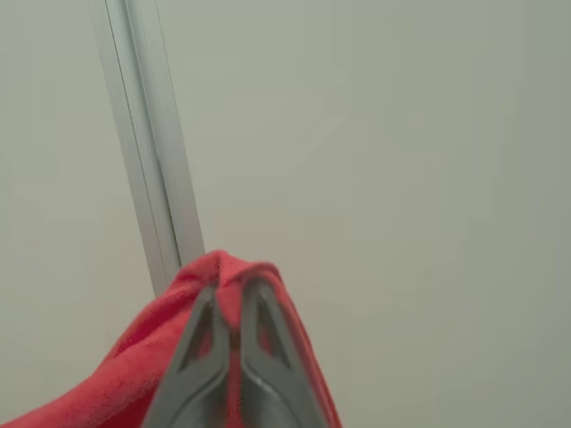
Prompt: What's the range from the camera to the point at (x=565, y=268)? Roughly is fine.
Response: Maybe 51 centimetres.

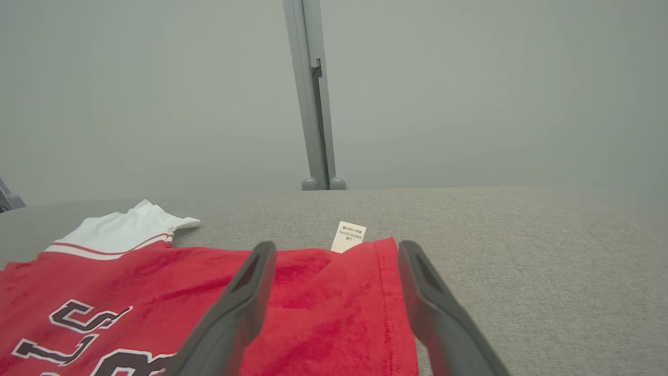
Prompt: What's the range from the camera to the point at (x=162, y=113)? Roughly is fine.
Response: Maybe 75 centimetres.

